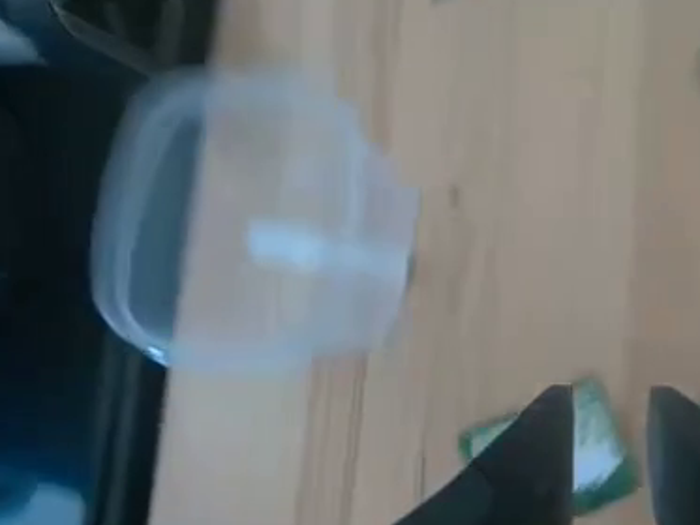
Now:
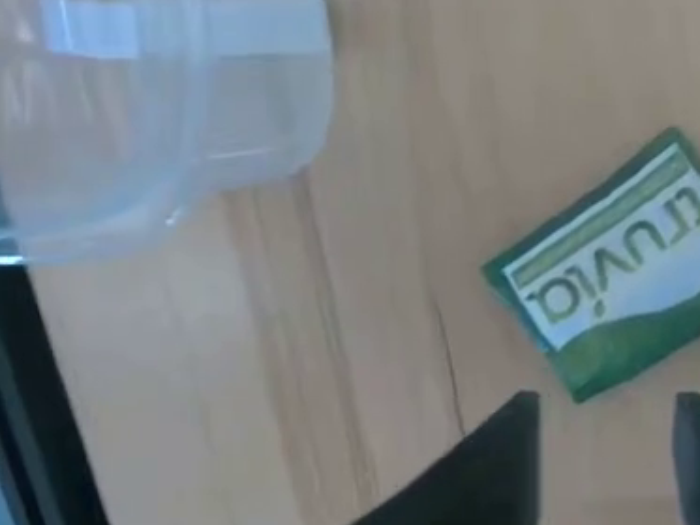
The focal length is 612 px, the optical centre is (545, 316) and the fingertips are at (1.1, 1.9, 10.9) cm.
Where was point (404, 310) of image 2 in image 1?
[401, 453]
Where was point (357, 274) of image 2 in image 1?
[378, 426]
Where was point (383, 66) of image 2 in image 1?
[432, 300]
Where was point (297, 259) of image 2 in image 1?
[344, 411]
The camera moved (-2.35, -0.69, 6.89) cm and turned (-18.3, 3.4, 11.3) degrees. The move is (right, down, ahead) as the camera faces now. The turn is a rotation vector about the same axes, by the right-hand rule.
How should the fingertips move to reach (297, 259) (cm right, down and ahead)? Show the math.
Match in image 1: (344, 411)
Lens distortion: small, but the parallax is too slight for a reliable depth
Depth: about 14.2 cm
Right of the camera = (x - centre x) * depth / focal length = (297 - 545) * 14.2 / 612 = -5.8 cm
Down from the camera = (y - centre y) * depth / focal length = (259 - 316) * 14.2 / 612 = -1.3 cm
From the fingertips = (right, down, depth) - fingertips = (-5.8, -1.3, 14.2) - (1.1, 1.9, 10.9) = (-6.9, -3.2, 3.3) cm
Between the fingers? no
